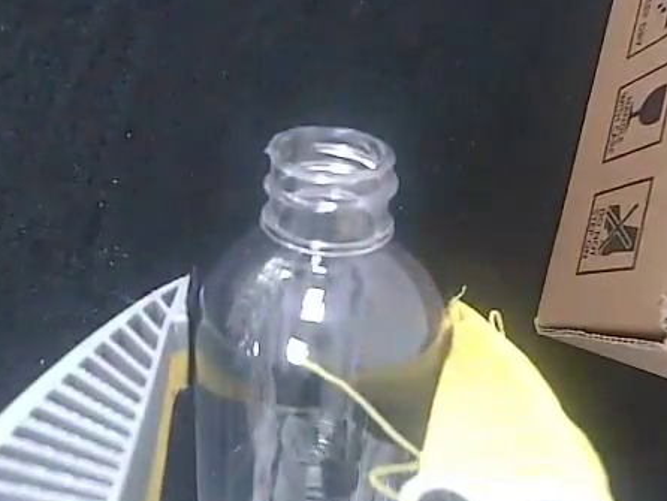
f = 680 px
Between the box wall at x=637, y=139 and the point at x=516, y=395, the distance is 0.101 meters.
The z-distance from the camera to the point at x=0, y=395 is 0.164 meters.
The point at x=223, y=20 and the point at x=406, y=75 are 0.055 meters apart.
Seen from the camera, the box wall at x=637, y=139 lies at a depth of 0.176 meters.
